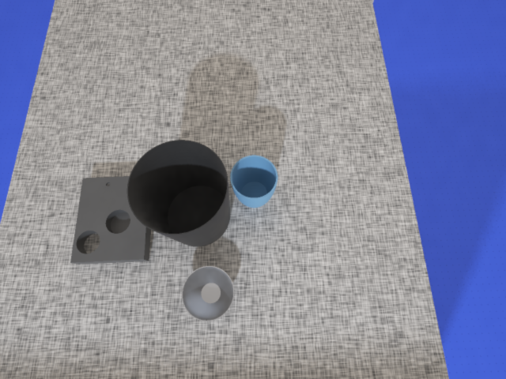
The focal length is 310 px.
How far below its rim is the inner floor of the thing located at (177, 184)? 164 millimeters.
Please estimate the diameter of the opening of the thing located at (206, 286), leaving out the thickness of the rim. 82 millimeters.
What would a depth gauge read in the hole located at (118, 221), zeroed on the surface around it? 19 millimeters.
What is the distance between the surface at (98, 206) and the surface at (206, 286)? 241 millimeters.
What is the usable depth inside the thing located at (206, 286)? 34 millimeters.
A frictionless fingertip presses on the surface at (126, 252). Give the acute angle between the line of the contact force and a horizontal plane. 90 deg.
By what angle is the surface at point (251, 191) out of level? 0 deg.
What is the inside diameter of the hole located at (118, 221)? 43 millimeters.
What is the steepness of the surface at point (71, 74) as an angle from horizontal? 0 deg.
